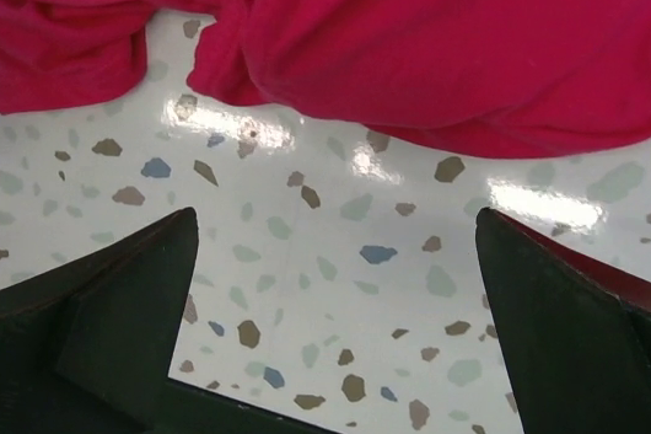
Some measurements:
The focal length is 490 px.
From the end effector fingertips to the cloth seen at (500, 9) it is 11.0 centimeters.
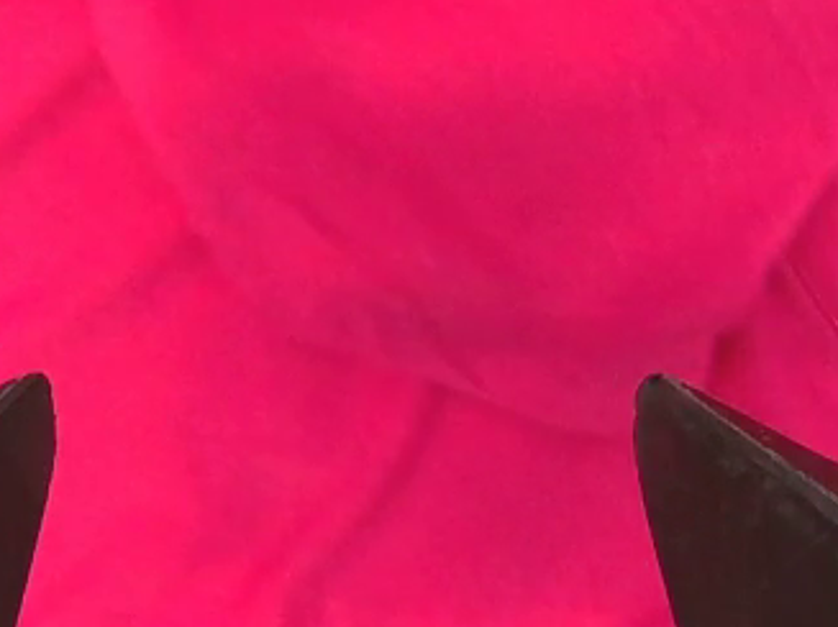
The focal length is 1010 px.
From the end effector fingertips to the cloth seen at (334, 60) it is 9.6 centimeters.
